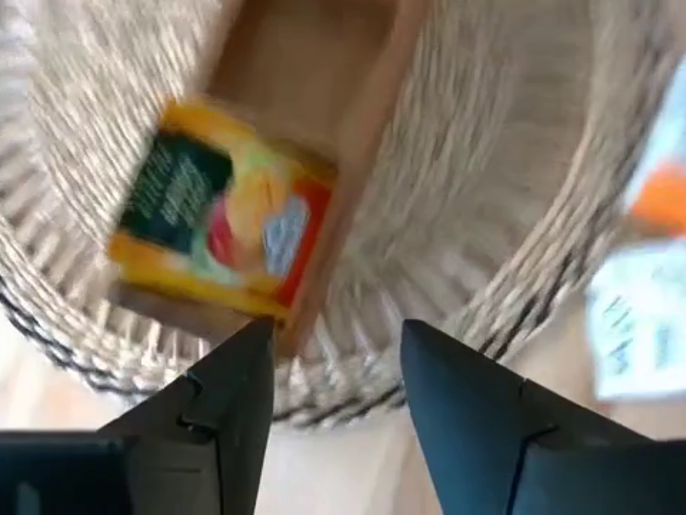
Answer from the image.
Prompt: Estimate the real-world distance between the spot at pixel (456, 223) and the spot at pixel (187, 478). Report lengths in millimeters. Reply in plain English.
Response: That's roughly 192 millimetres.

Prompt: which one closer to camera, the spot at pixel (187, 478) or the spot at pixel (116, 186)? Reply in plain English.
Response: Going with the spot at pixel (187, 478).

Prompt: What's the range from the camera to the spot at pixel (456, 223) (millimeters)? Reply in plain English.
Response: Roughly 220 millimetres from the viewpoint.

Prompt: Need depth of the spot at pixel (625, 176) from the camera. Report lengths in millimeters. Reply in plain English.
Response: About 217 millimetres.

Prompt: In this picture, how far from the camera is the spot at pixel (452, 222) (millimeters)? Reply in plain English.
Response: Somewhere near 220 millimetres.

Prompt: The spot at pixel (488, 481) closer than the spot at pixel (678, 341)?
Response: Yep.

Prompt: How far apart, point to point, are the spot at pixel (678, 341) and the spot at pixel (116, 186) (millimeters)? Reply in plain English.
Response: About 273 millimetres apart.

Prompt: distance from the spot at pixel (452, 222) to the spot at pixel (625, 176) (millimeters)? Reply in plain English.
Response: 78 millimetres or so.

